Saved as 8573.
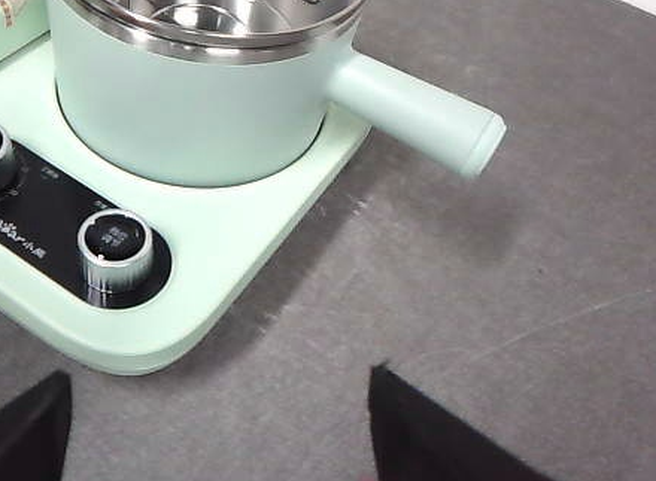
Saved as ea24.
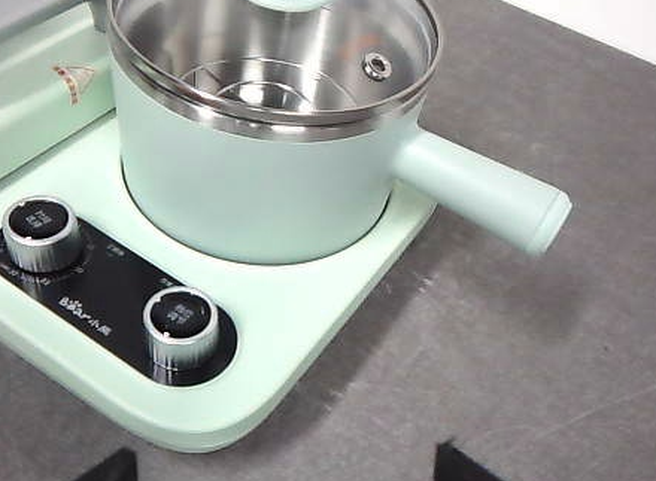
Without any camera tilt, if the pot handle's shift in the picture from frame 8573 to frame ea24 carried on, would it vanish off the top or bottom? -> Bottom
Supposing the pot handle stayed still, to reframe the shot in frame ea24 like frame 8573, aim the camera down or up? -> Down
